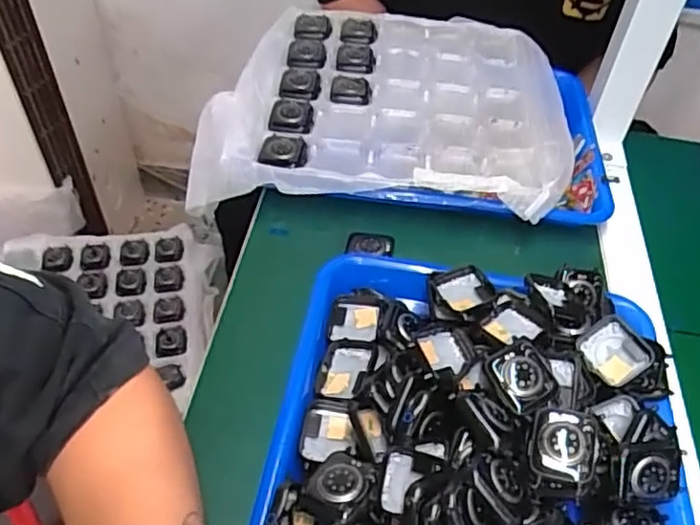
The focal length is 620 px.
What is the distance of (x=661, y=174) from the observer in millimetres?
698

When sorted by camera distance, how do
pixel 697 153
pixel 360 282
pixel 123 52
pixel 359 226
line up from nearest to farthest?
pixel 360 282
pixel 359 226
pixel 697 153
pixel 123 52

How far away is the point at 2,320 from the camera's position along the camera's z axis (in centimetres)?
31.1

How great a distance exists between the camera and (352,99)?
603 millimetres

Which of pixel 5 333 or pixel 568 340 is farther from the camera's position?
pixel 568 340

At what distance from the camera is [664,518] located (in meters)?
0.343

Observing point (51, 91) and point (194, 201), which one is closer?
point (194, 201)

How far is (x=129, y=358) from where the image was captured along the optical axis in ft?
1.206

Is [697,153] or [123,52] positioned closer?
[697,153]

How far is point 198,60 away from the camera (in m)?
1.406

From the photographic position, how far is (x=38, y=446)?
338 millimetres

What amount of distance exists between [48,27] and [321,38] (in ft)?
2.441

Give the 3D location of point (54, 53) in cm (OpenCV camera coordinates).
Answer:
(-52.5, -37.4, 119.9)

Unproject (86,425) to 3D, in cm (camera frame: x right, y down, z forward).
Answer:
(-13.6, 8.5, 33.4)

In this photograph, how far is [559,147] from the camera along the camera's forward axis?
54.0cm

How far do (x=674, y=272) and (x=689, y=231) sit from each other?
0.241 feet

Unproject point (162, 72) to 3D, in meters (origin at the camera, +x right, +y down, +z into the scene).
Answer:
(-0.405, -0.413, 1.436)

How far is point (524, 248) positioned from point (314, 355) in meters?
0.215

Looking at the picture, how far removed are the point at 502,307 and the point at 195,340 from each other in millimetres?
477

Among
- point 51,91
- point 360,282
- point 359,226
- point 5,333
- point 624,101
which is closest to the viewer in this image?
point 5,333

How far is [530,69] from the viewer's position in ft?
2.111

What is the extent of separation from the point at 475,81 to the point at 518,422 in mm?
381

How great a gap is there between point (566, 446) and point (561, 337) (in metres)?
0.098
